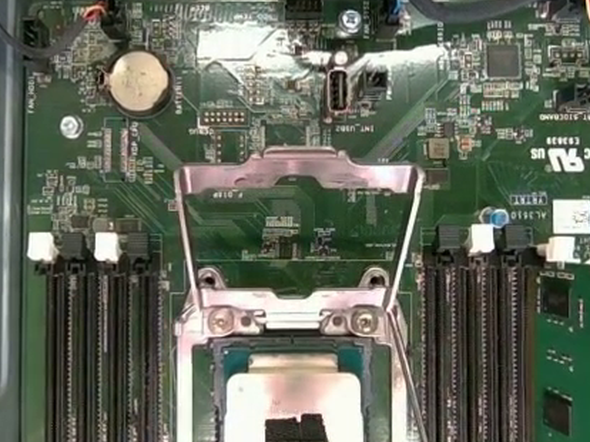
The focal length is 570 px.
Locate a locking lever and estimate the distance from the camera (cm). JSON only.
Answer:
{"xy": [409, 397], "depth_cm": 18.7}

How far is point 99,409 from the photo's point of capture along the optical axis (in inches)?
7.24

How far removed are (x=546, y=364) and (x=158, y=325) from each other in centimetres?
12.3

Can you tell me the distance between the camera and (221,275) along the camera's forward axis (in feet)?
0.61

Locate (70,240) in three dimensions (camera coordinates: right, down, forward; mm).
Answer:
(-68, 6, 169)

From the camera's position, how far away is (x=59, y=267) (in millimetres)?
177

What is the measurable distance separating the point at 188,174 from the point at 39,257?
2.60 inches

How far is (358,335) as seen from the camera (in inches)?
7.24

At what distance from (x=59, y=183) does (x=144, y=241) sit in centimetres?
4.2

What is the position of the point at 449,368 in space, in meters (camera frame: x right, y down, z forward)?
(0.050, 0.048, 0.188)

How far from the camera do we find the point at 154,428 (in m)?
0.18

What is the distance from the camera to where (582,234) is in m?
0.19

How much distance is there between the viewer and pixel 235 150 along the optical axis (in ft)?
0.62

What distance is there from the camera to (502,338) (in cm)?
18.7

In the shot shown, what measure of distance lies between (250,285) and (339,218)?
3.7 centimetres

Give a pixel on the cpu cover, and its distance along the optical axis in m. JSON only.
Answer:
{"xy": [295, 164], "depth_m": 0.135}
